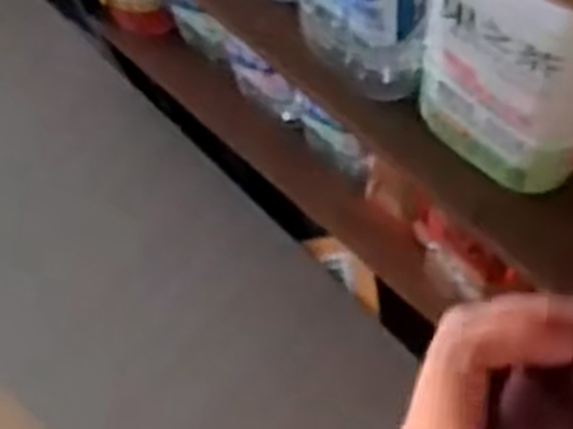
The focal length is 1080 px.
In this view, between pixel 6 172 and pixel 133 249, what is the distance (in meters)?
0.135

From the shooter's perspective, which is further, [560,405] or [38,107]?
[38,107]

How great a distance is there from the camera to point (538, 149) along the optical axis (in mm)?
410

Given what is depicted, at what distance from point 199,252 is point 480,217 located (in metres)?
0.511

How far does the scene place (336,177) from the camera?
0.775m

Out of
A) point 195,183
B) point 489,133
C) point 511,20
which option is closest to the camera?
point 511,20

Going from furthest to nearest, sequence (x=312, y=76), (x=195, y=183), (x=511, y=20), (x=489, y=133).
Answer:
1. (x=195, y=183)
2. (x=312, y=76)
3. (x=489, y=133)
4. (x=511, y=20)

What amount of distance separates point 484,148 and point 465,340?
112mm

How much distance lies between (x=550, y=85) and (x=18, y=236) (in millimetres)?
748

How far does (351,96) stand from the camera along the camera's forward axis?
49.1 centimetres

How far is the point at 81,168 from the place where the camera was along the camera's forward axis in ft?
3.303

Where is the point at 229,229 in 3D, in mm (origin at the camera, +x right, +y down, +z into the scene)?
(-48, 13, 944)

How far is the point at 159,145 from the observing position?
96.8 cm

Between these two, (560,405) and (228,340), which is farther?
(228,340)

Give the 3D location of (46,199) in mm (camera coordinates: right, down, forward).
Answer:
(-219, -14, 1018)

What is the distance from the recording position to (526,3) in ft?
1.062

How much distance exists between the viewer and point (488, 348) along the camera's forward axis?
0.352 metres

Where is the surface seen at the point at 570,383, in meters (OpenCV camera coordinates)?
(0.097, 0.058, 0.364)

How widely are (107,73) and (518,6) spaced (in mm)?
690

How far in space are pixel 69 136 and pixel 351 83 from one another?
56.1 cm

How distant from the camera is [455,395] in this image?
351mm

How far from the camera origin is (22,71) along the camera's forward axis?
0.997 m

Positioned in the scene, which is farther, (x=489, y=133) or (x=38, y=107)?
(x=38, y=107)
